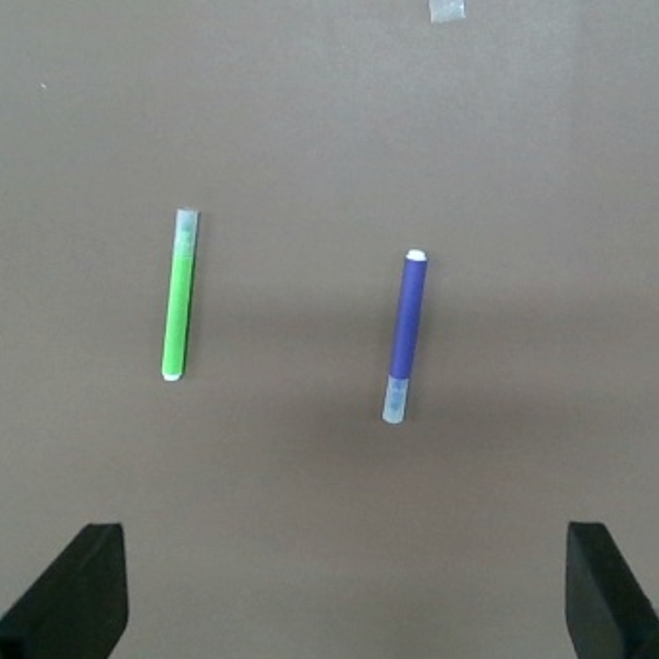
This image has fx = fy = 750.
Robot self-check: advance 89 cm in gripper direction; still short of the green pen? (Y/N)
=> N
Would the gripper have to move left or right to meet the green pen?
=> Left
